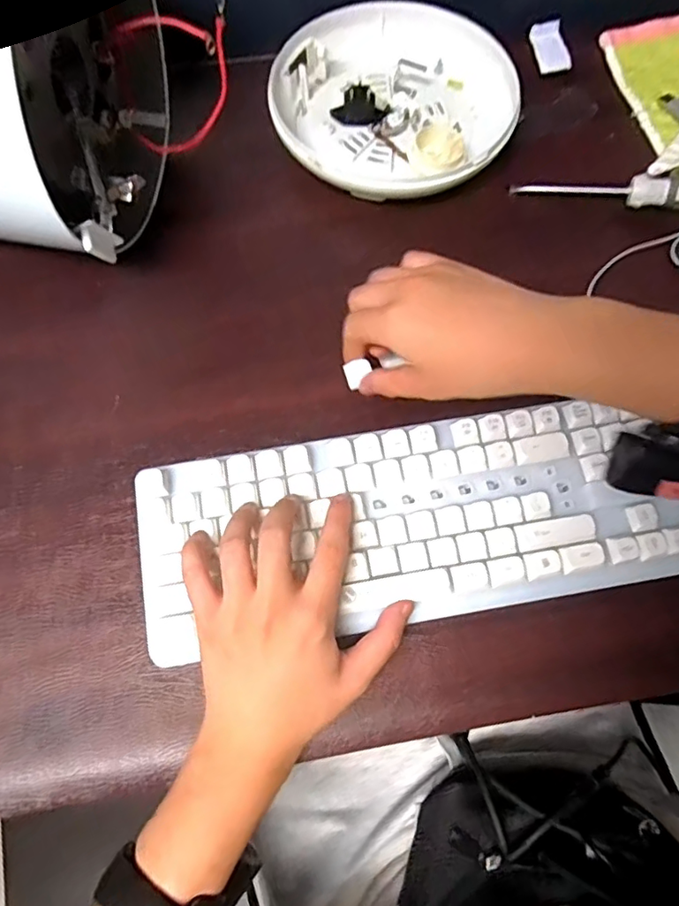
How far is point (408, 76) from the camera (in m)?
0.459
